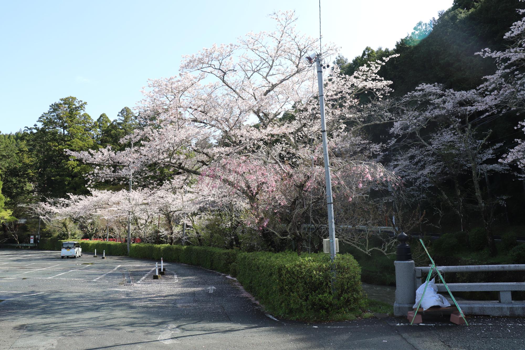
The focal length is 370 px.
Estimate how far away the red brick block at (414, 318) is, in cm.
754.9
